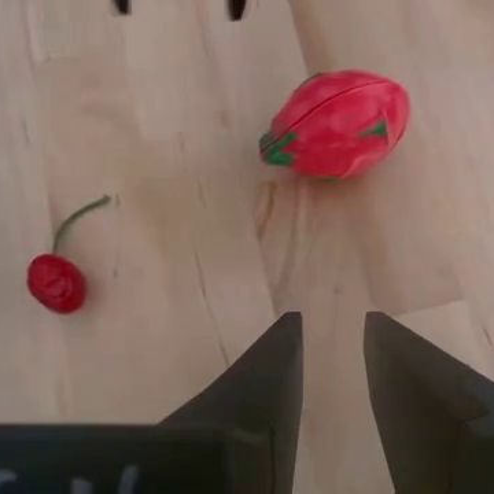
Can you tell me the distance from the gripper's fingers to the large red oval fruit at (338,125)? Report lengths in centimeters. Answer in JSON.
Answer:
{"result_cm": 10.4}
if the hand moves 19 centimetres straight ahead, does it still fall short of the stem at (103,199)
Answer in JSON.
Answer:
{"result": false}
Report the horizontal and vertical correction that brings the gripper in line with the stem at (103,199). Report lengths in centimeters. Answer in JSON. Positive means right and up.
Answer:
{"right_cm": -10.3, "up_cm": 0.4}
